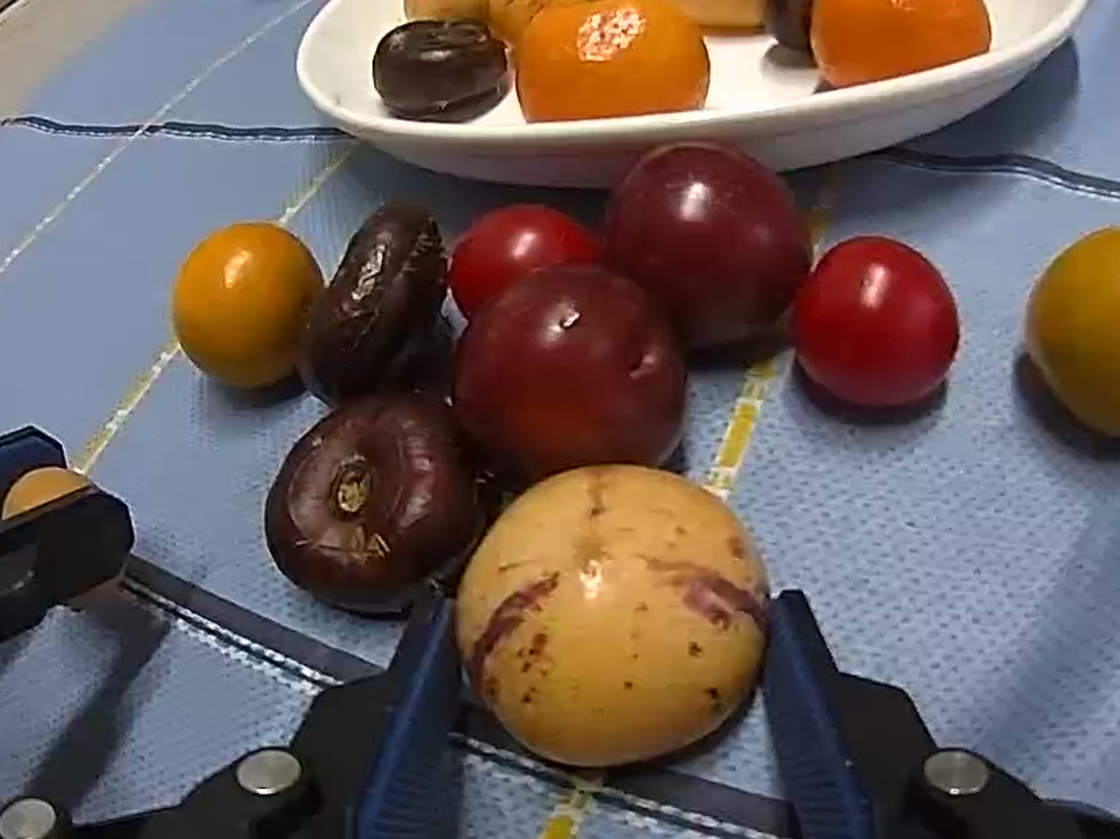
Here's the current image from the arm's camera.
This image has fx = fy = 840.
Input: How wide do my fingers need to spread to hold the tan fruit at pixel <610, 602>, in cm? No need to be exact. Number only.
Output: 4
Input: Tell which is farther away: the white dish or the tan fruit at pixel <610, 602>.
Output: white dish
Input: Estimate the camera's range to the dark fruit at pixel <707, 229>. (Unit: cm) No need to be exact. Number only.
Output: 14
